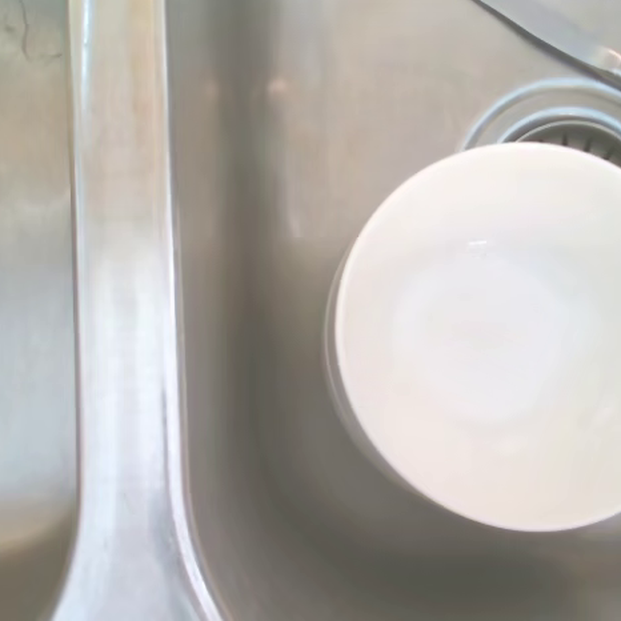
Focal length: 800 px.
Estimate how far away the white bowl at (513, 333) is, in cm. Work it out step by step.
Real size: about 15.2 cm
Edge pixels: (515, 143), (515, 529)
Size in the image = 529 - 143 = 386 px
Depth = focal length * real size / size in the image = 800 * 15.2 / 386 = 31.5 cm
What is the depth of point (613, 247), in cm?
33.1
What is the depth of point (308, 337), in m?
0.442
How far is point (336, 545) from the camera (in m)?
0.421
